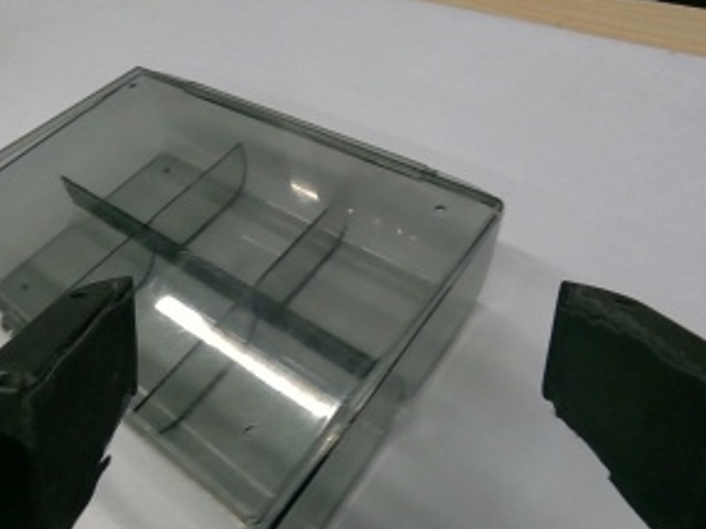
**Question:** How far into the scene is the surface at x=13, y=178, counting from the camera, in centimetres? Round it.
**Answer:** 21

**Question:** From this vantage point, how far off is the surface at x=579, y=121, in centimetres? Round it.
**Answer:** 28

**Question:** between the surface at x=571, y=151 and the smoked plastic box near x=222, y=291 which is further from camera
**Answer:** surface at x=571, y=151

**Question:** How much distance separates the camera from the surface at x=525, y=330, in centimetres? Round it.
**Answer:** 20

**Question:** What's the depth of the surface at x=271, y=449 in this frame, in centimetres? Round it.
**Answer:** 18

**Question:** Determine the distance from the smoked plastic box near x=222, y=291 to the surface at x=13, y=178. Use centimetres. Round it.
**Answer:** 10

